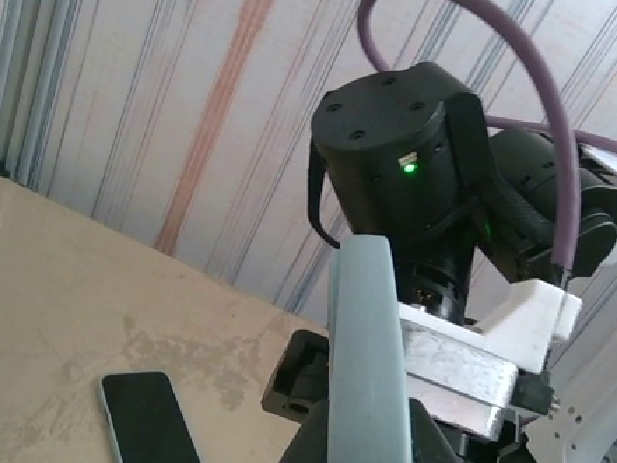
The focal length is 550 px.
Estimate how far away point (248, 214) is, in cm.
82.2
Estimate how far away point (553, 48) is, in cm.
69.4
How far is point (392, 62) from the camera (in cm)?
71.7
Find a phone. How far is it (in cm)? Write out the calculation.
Position in the image: (155, 455)
Endpoints: (112, 446), (186, 427)
Span in pixels = √((186 - 112)² + (446 - 427)²) = 76 px
Physical span ≈ 7.1 cm
Depth = focal length · physical span / span in pixels = 550 · 7.1 / 76 = 51.4 cm
